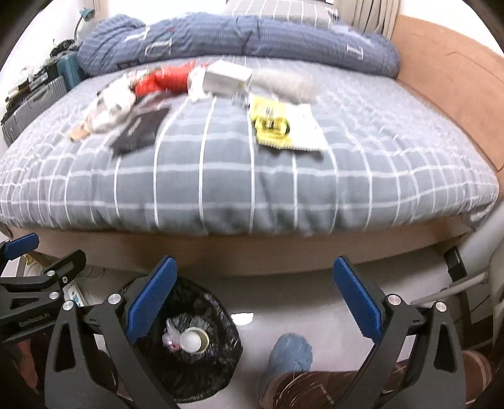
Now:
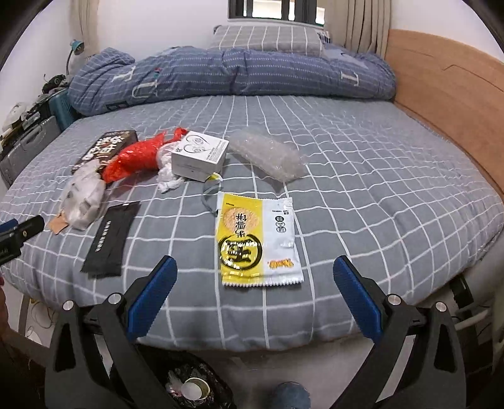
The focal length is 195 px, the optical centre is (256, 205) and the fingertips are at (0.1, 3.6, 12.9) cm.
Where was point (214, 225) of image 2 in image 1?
[245, 114]
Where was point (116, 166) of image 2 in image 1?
[149, 80]
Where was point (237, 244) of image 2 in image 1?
[269, 122]
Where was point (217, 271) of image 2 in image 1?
[251, 138]
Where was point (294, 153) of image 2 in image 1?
[308, 80]
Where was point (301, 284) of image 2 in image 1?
[325, 156]
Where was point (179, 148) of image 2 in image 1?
[211, 68]
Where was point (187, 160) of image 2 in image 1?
[218, 77]
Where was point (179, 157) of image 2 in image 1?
[210, 74]
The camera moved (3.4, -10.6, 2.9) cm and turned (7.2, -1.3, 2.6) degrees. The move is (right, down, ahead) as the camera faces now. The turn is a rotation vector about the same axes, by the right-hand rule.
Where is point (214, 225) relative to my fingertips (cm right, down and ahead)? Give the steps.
In image 1: (245, 114)
Lens distortion: too large to triangulate
Depth ≈ 20.9 cm
Right of the camera ≈ -4.7 cm
Down from the camera ≈ 2.2 cm
From the fingertips = (right, down, depth) − fingertips = (-4.7, 2.2, 20.9) − (0.1, 3.6, 12.9) = (-4.8, -1.4, 8.0) cm
Would closing now pinch that exact spot? no
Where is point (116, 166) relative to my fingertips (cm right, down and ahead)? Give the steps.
In image 1: (149, 80)
Lens distortion: too large to triangulate
Depth ≈ 23.8 cm
Right of the camera ≈ -21.6 cm
Down from the camera ≈ -5.9 cm
From the fingertips = (right, down, depth) − fingertips = (-21.6, -5.9, 23.8) − (0.1, 3.6, 12.9) = (-21.7, -9.5, 10.9) cm
Would closing now pinch that exact spot? no
